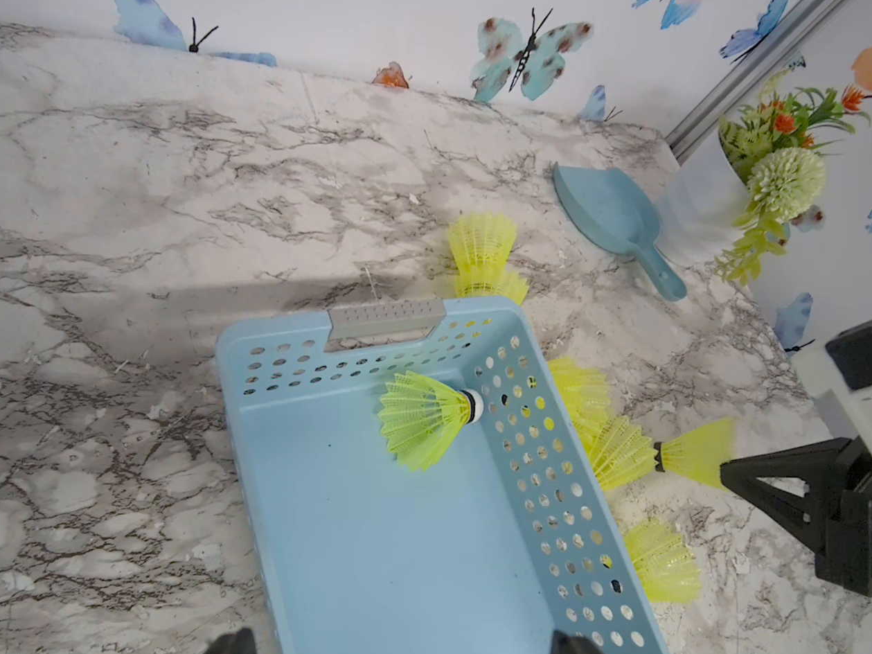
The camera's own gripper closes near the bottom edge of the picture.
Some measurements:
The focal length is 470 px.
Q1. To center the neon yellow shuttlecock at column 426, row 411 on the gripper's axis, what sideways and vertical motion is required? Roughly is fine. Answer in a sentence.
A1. In the gripper frame, pointing the fingers straight at the neon yellow shuttlecock at column 426, row 411 calls for a shift of 1 inch right and 3 inches down.

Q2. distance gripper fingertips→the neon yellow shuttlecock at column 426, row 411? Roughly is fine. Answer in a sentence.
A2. Distance from the claw tips to the neon yellow shuttlecock at column 426, row 411 is estimated at 9 inches.

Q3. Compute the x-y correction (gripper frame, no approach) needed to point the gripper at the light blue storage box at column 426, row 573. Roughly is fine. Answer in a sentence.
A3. The alignment correction needed for the light blue storage box at column 426, row 573 in the tool frame is 1 inch right and 6 inches down.

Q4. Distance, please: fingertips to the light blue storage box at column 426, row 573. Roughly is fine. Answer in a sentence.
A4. The distance separating the light blue storage box at column 426, row 573 from the fingertips is 9 inches.

